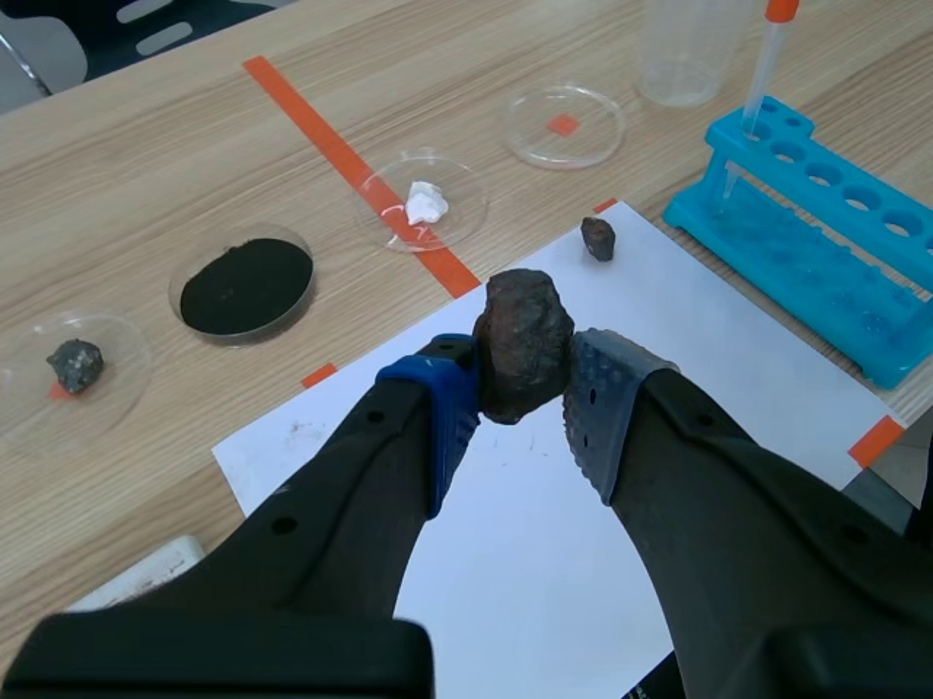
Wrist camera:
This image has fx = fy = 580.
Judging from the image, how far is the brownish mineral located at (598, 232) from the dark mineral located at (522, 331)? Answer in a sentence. The real-world distance between the brownish mineral located at (598, 232) and the dark mineral located at (522, 331) is approximately 23.4 centimetres.
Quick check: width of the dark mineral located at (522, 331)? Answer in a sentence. From the image, the width of the dark mineral located at (522, 331) is estimated at 2.1 centimetres.
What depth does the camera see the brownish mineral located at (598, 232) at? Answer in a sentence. From the viewpoint of this photo, the brownish mineral located at (598, 232) is 34.1 centimetres away.
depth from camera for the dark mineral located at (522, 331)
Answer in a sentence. The dark mineral located at (522, 331) is at a depth of 12.6 centimetres.
